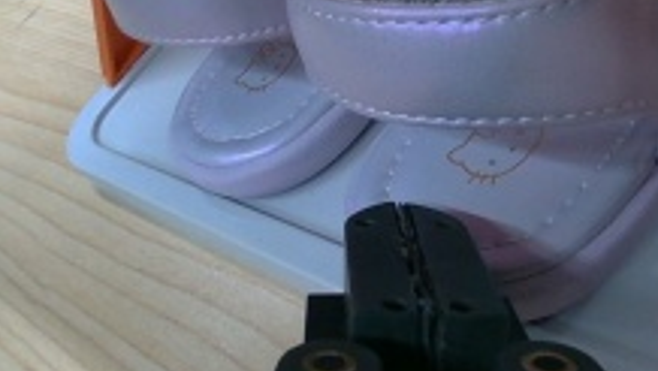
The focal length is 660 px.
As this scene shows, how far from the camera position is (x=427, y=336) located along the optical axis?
7.6 cm

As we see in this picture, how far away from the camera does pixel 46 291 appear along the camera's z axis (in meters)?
0.187

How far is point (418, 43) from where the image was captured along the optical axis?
0.296 feet

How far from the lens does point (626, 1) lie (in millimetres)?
83

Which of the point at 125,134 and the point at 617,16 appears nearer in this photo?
the point at 617,16

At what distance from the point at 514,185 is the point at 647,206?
0.076 feet

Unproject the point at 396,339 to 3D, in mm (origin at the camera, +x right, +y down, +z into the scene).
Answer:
(8, 18, 77)

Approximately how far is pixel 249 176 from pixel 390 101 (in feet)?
0.186

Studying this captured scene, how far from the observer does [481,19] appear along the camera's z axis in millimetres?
85

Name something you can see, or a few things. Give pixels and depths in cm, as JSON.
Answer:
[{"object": "white base tray", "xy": [206, 209], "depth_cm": 16.2}]

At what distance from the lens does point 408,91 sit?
97 mm

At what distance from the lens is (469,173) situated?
11.4 centimetres

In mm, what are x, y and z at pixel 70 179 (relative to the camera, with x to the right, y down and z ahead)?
(-84, -2, 216)

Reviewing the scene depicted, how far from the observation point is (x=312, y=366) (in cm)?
7.1

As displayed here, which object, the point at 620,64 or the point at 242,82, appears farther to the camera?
the point at 242,82

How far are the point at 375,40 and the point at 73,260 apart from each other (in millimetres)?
132

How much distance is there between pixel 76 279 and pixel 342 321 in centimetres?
12.1

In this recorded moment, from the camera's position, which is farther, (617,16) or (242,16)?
(242,16)
